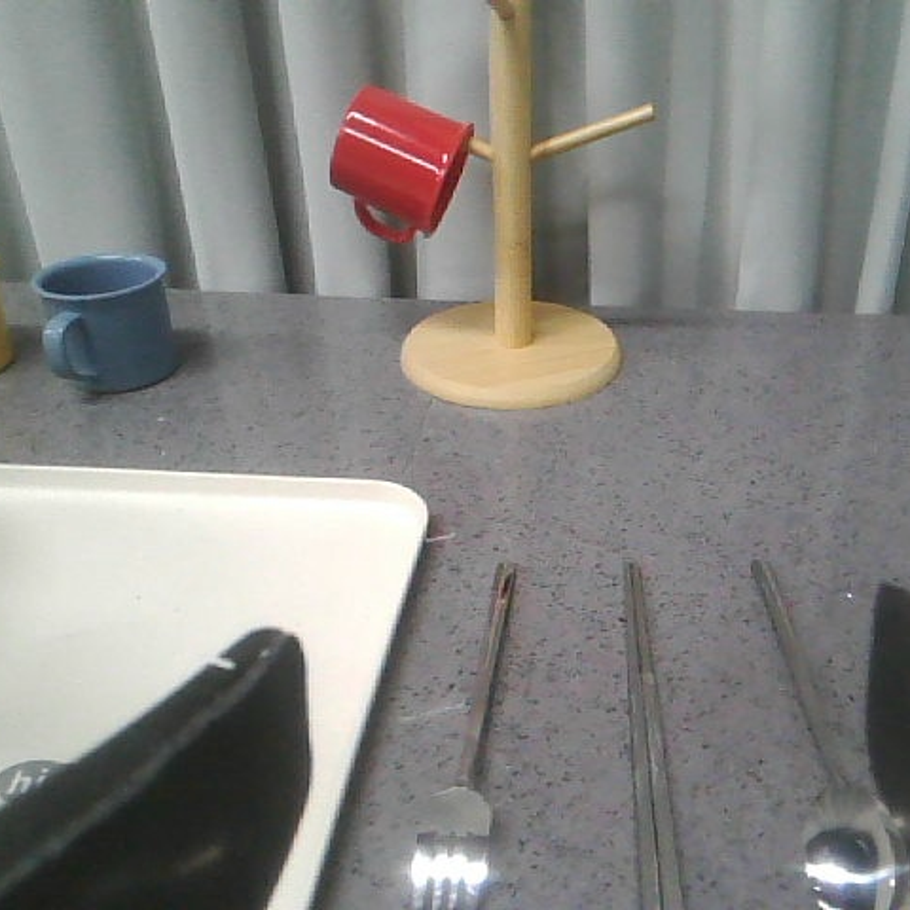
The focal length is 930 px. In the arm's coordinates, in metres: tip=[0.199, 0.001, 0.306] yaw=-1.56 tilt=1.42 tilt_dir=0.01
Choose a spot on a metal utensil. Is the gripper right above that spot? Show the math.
Metal utensil: at (857, 861)
Where the gripper would land: below the picture
Offset right in the picture: about 0.084 m
Offset up in the picture: about 0.120 m
Picture right, in the arm's axes = (cos(yaw), sin(yaw)) = (cos(-1.56), sin(-1.56)) = (0.011, -1.000)
Picture up, in the arm's axes = (-sin(yaw), cos(yaw)) = (1.000, 0.011)
Move = offset right * picture right + offset up * picture up = 0.084 * (0.011, -1.000) + 0.120 * (1.000, 0.011) = (0.121, -0.083) m
Target = tip + move = (0.199, 0.001) + (0.121, -0.083) = (0.320, -0.082) m
Distance to move = sqrt(0.121^2 + (-0.083)^2) = 0.147 m
Lined up (within 0.02 m)? 0.147 >= 0.02, so no
